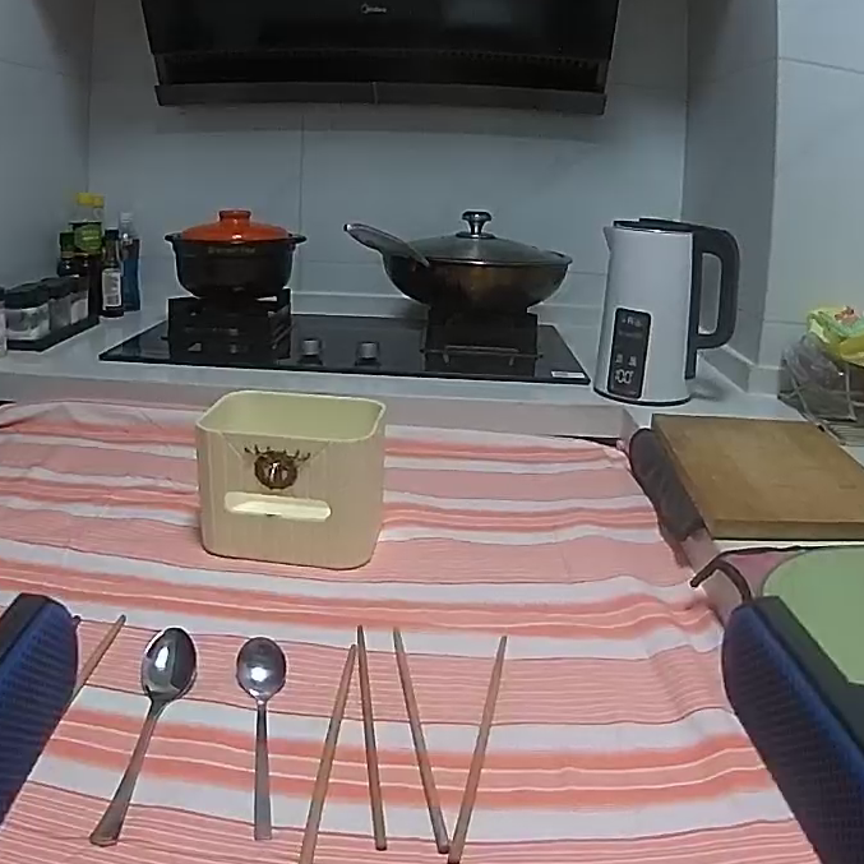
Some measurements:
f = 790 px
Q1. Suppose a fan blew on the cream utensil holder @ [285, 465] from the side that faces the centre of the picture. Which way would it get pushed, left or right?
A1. left

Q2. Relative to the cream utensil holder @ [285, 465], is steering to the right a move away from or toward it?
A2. away from

